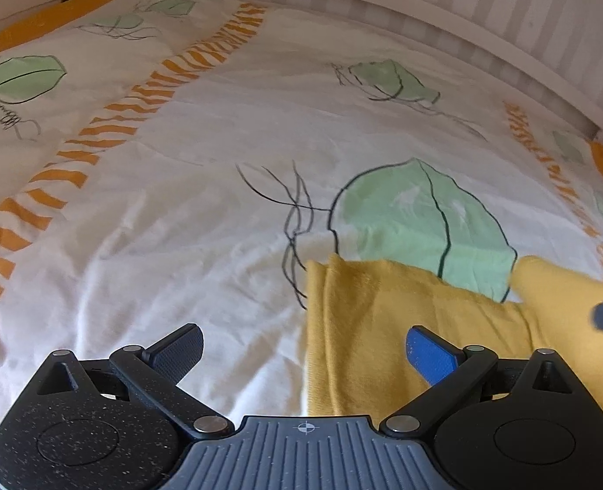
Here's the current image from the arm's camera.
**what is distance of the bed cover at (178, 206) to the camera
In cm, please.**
The camera is 27.9 cm from the bed cover at (178, 206).

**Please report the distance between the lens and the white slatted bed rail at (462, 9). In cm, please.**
Roughly 71.6 cm.

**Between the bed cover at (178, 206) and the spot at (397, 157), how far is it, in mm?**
Approximately 305 mm.

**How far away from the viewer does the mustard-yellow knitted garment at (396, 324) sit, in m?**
Roughly 0.248 m.

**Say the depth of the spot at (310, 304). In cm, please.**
About 24.2 cm from the camera.

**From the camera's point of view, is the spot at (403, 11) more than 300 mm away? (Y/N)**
Y.

